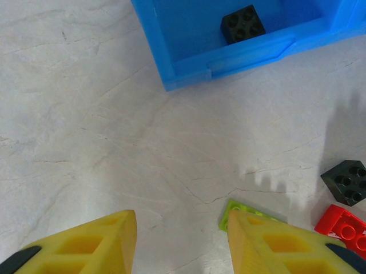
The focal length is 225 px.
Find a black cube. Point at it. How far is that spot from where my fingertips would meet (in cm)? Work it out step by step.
Where the fingertips would meet: pixel (181, 222), depth ~ 9.3 cm
Black cube: pixel (243, 24), depth ~ 21.5 cm
Ahead = object depth - fingertip depth = 21.5 - 9.3 = 12.2 cm
Right of the fingertips ~ 6.1 cm
Down from the fingertips ~ -14.5 cm
Straight-line distance = sqrt(ahead**2 + right**2 + down**2) = sqrt(12.2**2 + 6.1**2 + (-14.5)**2) = 19.9 cm
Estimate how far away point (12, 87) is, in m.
0.251
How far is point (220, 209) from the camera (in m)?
0.230
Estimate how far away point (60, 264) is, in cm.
5.7
